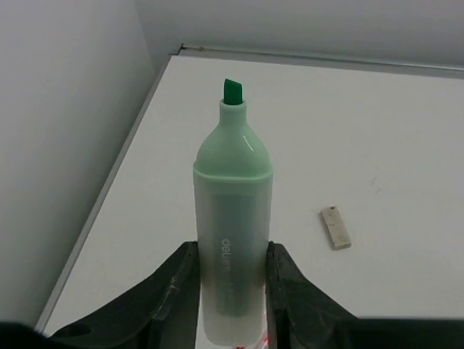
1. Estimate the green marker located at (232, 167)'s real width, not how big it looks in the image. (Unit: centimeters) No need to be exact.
About 2 cm.
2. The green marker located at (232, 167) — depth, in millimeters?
About 117 mm.
